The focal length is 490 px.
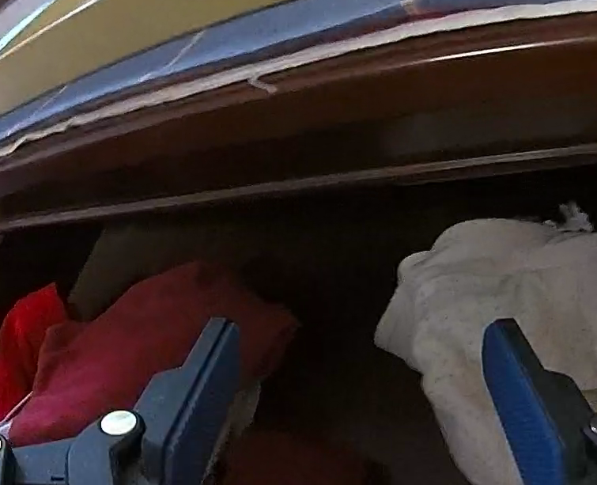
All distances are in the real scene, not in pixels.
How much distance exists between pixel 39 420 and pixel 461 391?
0.541 ft

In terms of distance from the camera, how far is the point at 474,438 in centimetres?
15.4

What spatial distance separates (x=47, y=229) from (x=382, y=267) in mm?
265

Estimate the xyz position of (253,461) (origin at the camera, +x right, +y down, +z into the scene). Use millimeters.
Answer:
(-21, 95, 195)

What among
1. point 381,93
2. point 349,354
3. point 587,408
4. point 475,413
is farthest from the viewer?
point 349,354

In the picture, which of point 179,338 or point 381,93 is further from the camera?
point 179,338

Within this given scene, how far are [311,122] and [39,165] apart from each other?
130mm

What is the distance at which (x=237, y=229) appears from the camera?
33.6cm

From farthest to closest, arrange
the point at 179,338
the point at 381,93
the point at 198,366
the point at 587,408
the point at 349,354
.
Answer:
1. the point at 349,354
2. the point at 179,338
3. the point at 381,93
4. the point at 198,366
5. the point at 587,408

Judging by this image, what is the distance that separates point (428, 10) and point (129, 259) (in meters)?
0.313

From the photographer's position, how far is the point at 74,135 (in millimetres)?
176

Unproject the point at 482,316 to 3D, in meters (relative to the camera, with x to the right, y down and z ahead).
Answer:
(0.068, 0.029, 0.171)

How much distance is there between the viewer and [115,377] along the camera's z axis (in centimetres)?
18.9

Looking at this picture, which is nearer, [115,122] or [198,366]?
[198,366]

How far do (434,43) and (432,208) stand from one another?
173 mm

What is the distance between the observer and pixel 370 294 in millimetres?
258

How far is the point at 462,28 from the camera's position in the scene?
4.28 inches

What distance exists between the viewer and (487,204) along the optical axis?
261 mm

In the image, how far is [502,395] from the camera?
0.314 ft

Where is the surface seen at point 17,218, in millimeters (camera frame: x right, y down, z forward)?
(-168, -10, 254)

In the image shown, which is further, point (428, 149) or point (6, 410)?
point (6, 410)

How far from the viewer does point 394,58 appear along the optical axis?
117 mm
